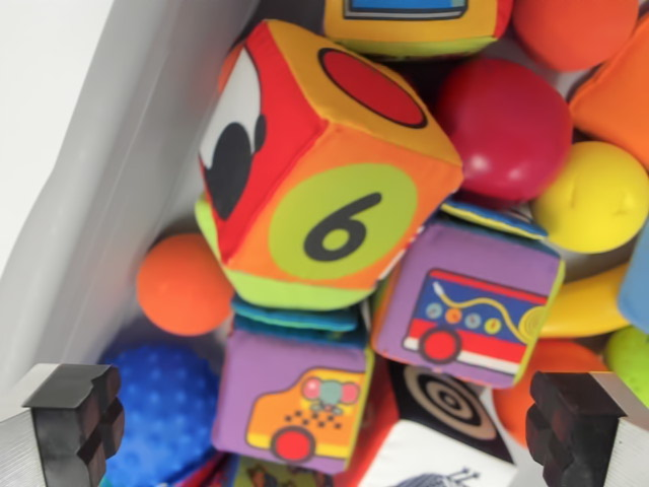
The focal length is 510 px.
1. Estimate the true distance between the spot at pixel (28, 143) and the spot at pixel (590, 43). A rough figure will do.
Best guess: 26 centimetres.
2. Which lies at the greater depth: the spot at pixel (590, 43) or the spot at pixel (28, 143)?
The spot at pixel (590, 43), I'd say.
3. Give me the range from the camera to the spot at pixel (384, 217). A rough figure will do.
Approximately 21 centimetres.
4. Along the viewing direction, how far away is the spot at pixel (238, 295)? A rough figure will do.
The depth is 27 centimetres.
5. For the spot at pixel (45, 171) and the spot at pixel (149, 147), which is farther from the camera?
The spot at pixel (149, 147), I'd say.
